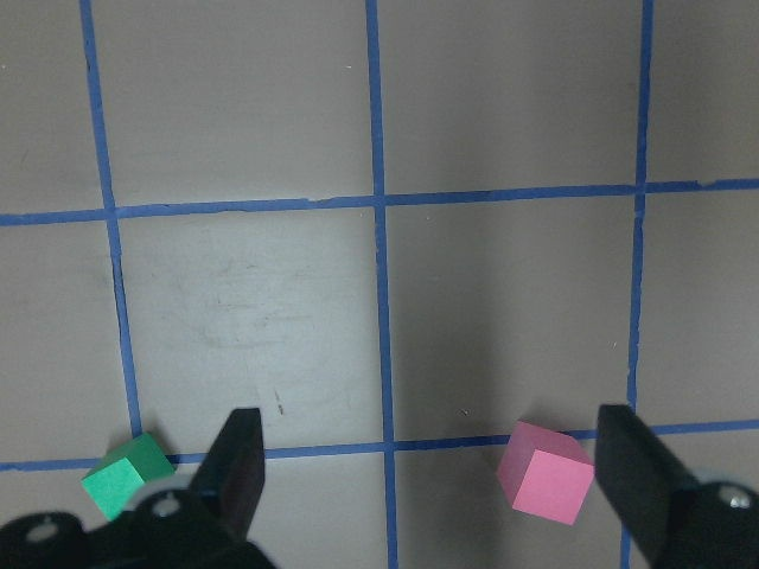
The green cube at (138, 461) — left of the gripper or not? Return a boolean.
True

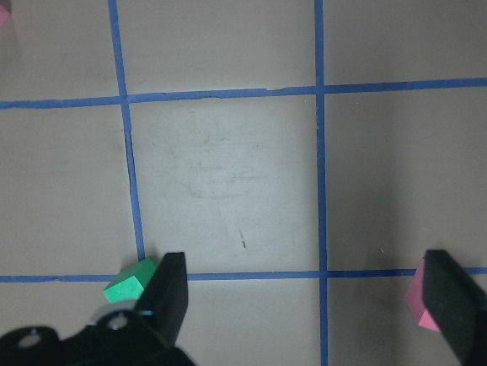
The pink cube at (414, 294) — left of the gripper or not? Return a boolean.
False

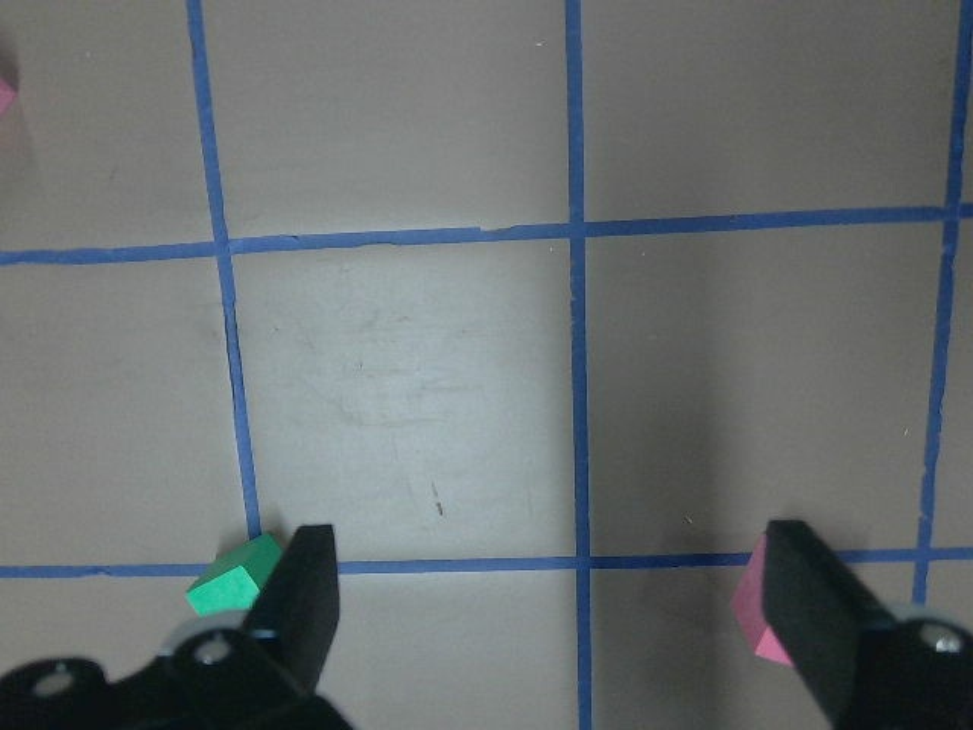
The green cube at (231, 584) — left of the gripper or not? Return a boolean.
True

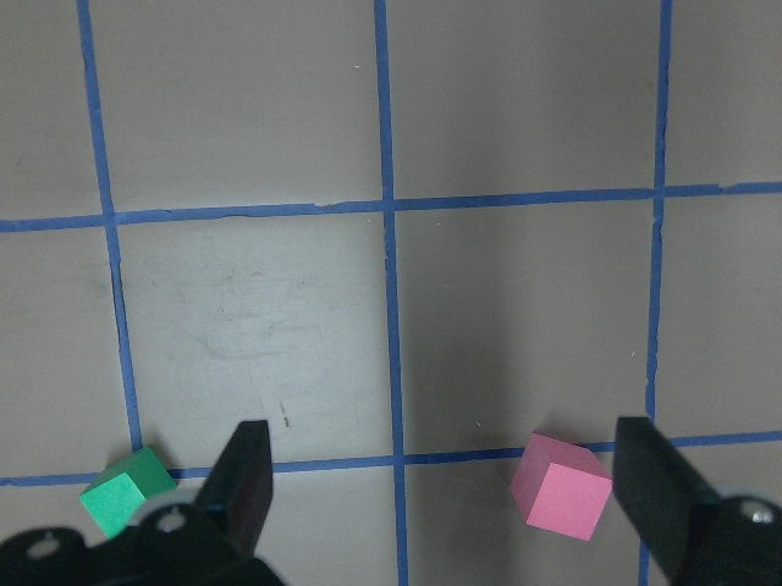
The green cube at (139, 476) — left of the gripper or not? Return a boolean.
True

